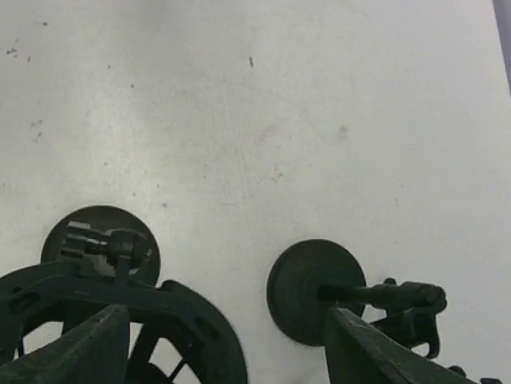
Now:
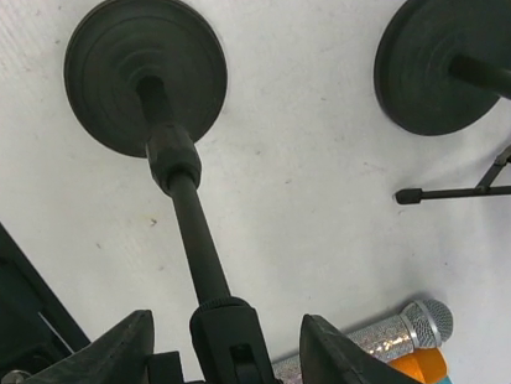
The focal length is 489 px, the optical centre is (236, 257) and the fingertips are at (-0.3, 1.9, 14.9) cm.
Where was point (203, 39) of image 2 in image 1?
[148, 243]
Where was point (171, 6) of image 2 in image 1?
[130, 218]
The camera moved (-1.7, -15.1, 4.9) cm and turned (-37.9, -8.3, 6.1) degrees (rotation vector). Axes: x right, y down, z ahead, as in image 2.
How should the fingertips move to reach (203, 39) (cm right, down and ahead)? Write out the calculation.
In image 1: (148, 243)
Lens distortion: small
With the camera's turn undone = (148, 243) rotated by (37.9, 8.3, -6.1) degrees = (186, -133)
Shift in y = -133 − 39 = -172 px
Pixels from centre = -133 − 257 = -390 px
Depth = (focal length × move down − pixels from centre × move ahead) ÷ shift = (489 × (-15.1) − (-390) × 4.9) ÷ (-172) = (-7383.9 − (-1911)) ÷ (-172) = -5472.9 ÷ (-172) = 31.8 cm
Right of the camera = (x − centre x) × depth ÷ focal length = (203 − 236) × 31.8 ÷ 489 = -2.1 cm
Down from the camera = (y − centre y) × depth ÷ focal length = (39 − 257) × 31.8 ÷ 489 = -14.2 cm
From the fingertips = (right, down, depth) − fingertips = (-2.1, -14.2, 31.8) − (-0.3, 1.9, 14.9) = (-1.8, -16.1, 16.9) cm
Between the fingers? no
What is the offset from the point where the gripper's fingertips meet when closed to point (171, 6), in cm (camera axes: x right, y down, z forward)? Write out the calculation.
In image 1: (130, 218)
Lens distortion: small
With the camera's turn undone = (130, 218) rotated by (37.9, 8.3, -6.1) degrees = (156, -169)
Shift in y = -169 − 6 = -175 px
Pixels from centre = -169 − 257 = -426 px
Depth = (focal length × move down − pixels from centre × move ahead) ÷ shift = (489 × (-15.1) − (-426) × 4.9) ÷ (-175) = (-7383.9 − (-2087.4)) ÷ (-175) = -5296.5 ÷ (-175) = 30.3 cm
Right of the camera = (x − centre x) × depth ÷ focal length = (171 − 236) × 30.3 ÷ 489 = -4.0 cm
Down from the camera = (y − centre y) × depth ÷ focal length = (6 − 257) × 30.3 ÷ 489 = -15.6 cm
From the fingertips = (right, down, depth) − fingertips = (-4.0, -15.6, 30.3) − (-0.3, 1.9, 14.9) = (-3.7, -17.5, 15.4) cm
Between the fingers? no
